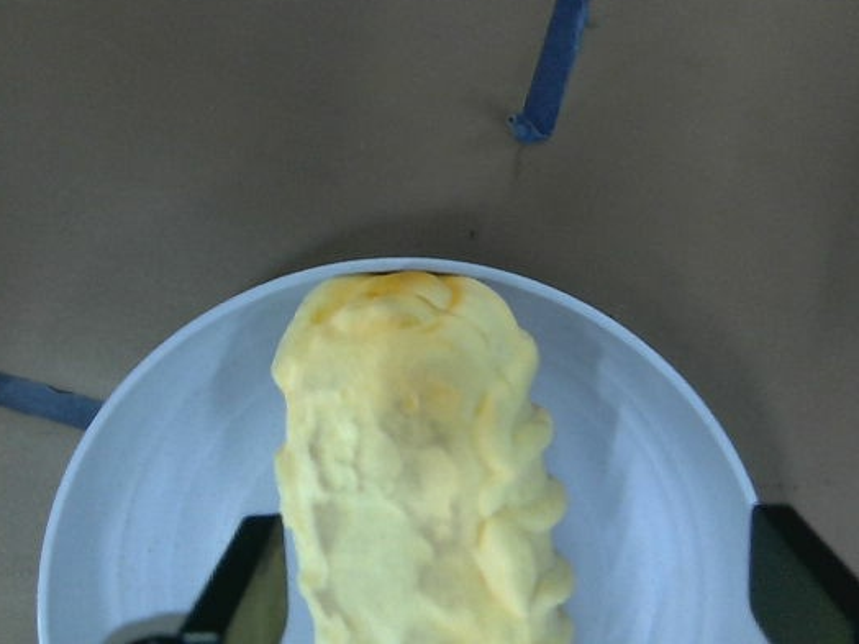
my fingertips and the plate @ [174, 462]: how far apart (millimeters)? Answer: 111 millimeters
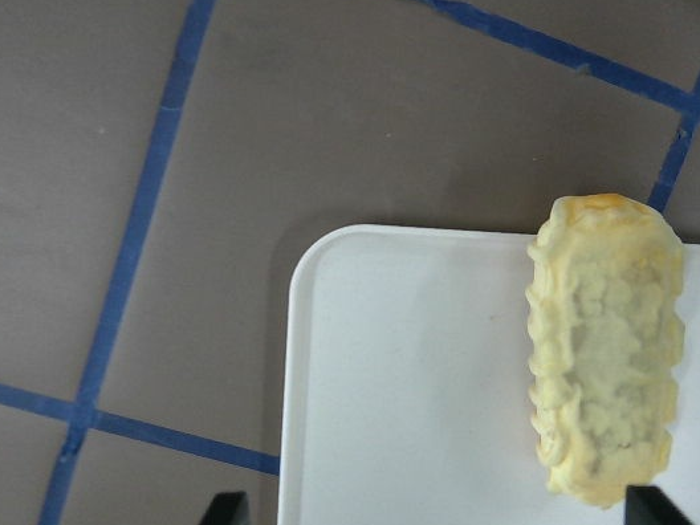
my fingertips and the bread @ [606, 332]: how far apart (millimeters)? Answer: 145 millimeters
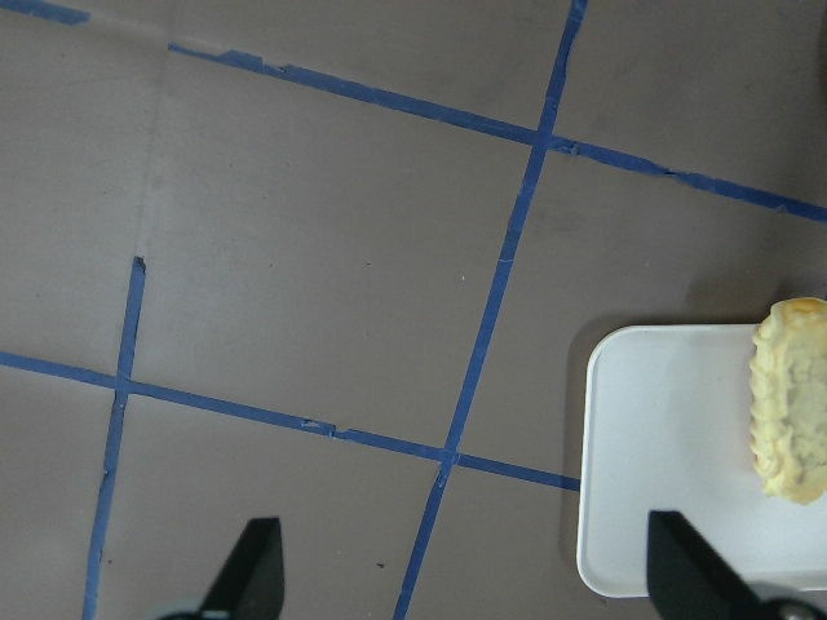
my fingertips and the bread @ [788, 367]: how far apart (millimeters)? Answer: 334 millimeters
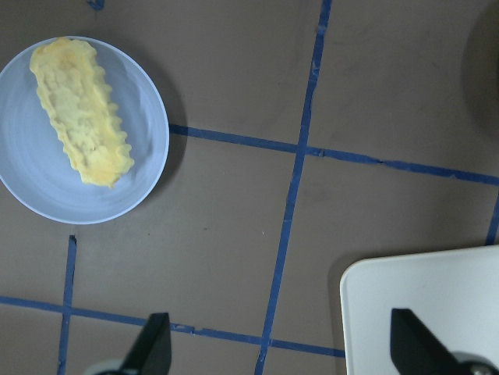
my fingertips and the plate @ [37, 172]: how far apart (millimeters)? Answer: 368 millimeters
